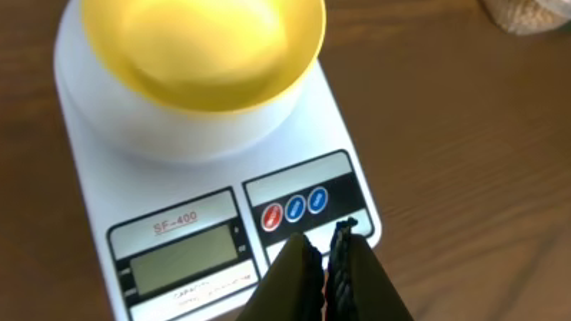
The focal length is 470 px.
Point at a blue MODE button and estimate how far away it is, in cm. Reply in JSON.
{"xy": [319, 195], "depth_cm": 27.6}
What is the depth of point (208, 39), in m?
0.269
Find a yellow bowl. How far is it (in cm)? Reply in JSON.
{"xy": [202, 5], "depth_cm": 27.3}
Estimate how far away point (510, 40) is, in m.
0.390
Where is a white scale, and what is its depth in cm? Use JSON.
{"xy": [192, 221], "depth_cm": 25.0}
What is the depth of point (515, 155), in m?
0.348
